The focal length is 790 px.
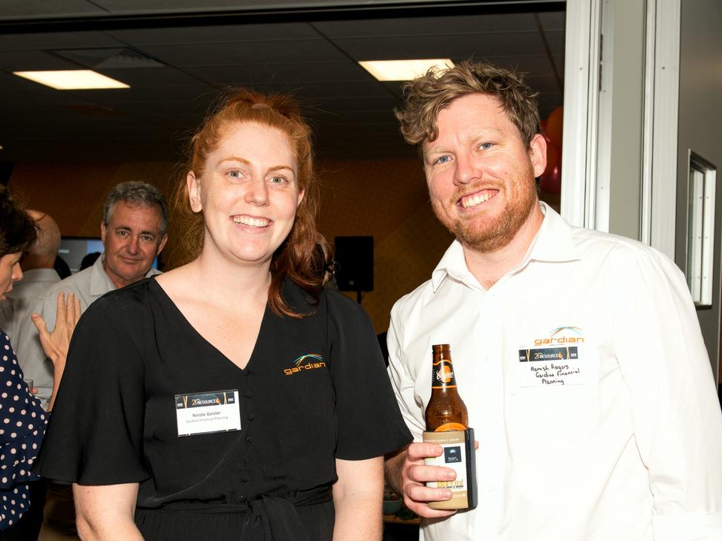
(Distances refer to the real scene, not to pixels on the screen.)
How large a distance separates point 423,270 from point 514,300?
390 inches

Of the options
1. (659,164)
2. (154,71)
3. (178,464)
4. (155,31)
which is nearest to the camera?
(178,464)

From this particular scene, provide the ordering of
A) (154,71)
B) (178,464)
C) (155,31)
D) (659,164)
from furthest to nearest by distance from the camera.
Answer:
(154,71) → (155,31) → (659,164) → (178,464)

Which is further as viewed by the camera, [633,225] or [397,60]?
[397,60]

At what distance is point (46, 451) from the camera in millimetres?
1426

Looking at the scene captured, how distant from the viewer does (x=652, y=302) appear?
59.9 inches

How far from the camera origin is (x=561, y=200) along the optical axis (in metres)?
2.14

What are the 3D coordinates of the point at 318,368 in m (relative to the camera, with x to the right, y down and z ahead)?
(-0.08, 0.19, 1.58)

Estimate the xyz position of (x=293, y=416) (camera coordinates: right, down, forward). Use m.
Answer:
(-0.13, 0.28, 1.51)

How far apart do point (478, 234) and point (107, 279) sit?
93.7 inches

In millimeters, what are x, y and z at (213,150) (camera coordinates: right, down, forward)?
(-291, -238, 1578)

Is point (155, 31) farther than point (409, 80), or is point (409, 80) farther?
point (409, 80)

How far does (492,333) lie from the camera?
5.52ft

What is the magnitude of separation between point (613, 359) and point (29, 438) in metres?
1.51

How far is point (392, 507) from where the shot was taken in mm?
3042

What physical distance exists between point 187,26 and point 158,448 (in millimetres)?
4319

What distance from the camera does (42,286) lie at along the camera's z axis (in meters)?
3.79

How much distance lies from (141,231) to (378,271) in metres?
8.16

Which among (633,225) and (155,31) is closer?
(633,225)

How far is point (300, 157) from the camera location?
1.67 m

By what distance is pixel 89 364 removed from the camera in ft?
4.68

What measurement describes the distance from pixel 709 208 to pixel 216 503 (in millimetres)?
1667

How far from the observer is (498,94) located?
68.2 inches
